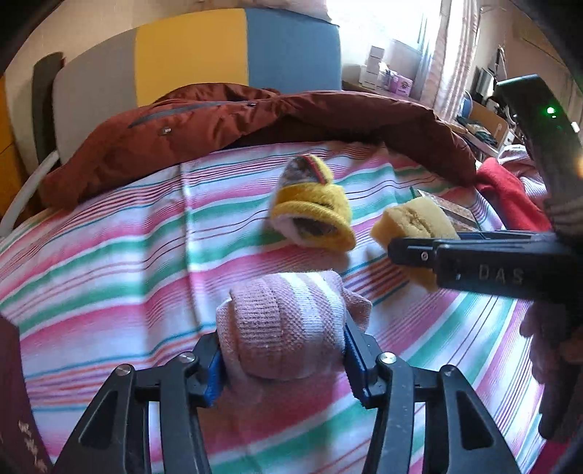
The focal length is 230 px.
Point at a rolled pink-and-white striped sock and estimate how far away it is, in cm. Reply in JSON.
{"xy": [284, 317], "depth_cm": 8.7}
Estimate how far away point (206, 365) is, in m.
0.075
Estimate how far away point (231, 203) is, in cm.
19.0
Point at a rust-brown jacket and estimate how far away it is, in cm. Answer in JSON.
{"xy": [255, 124], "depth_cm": 24.7}
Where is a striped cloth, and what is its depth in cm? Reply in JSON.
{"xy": [109, 255], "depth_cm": 14.8}
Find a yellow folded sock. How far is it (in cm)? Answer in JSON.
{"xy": [313, 215], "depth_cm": 14.5}
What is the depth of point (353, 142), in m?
0.311
